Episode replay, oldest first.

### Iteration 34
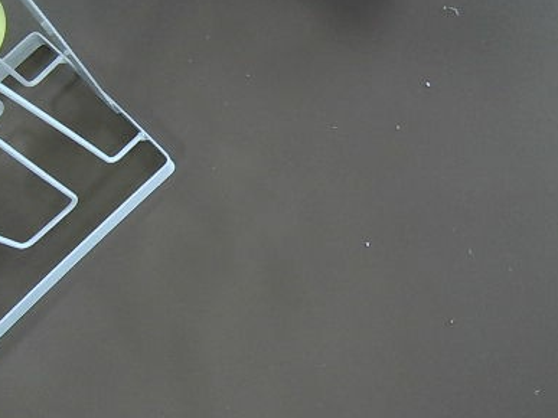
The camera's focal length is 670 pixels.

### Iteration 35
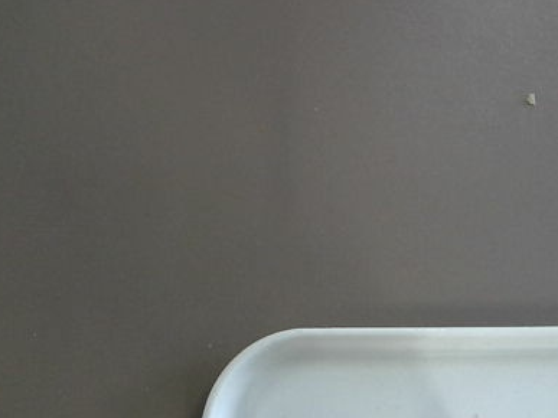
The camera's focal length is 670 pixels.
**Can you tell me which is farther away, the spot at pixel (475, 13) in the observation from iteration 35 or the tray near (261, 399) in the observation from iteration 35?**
The spot at pixel (475, 13) in the observation from iteration 35

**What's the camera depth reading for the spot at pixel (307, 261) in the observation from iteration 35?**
Approx. 243mm

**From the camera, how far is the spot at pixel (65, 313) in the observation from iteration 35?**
Approx. 236mm

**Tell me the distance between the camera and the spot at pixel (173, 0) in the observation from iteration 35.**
Approx. 261mm

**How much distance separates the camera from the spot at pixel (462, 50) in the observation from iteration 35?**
Approx. 262mm

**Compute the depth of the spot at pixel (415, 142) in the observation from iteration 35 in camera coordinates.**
Approx. 254mm

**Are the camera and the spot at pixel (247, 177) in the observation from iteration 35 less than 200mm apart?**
No

